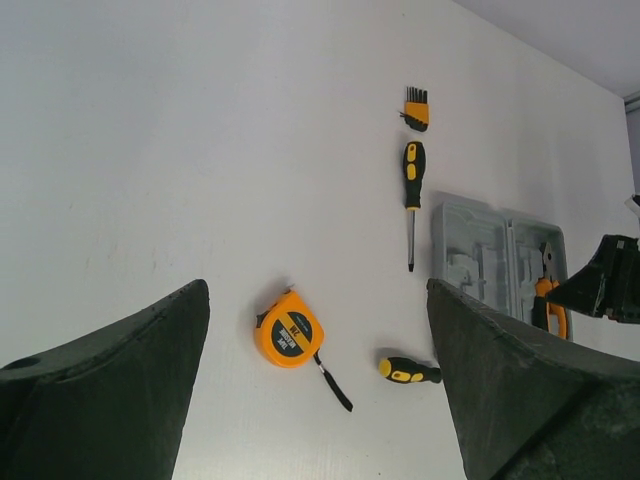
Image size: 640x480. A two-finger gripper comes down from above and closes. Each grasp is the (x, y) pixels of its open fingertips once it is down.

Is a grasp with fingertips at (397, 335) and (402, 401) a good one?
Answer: Yes

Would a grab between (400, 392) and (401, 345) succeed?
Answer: Yes

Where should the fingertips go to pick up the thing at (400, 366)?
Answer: [[404, 390], [405, 348]]

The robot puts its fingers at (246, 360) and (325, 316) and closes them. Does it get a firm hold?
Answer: Yes

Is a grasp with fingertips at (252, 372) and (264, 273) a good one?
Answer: No

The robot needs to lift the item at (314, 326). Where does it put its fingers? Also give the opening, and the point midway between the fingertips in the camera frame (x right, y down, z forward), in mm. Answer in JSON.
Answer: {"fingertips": [[279, 377], [292, 281]], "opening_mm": 90, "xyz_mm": [-35, 83, 369]}

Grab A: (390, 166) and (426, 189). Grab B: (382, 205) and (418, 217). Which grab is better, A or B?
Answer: A

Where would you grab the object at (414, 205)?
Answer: [[390, 171], [426, 179]]

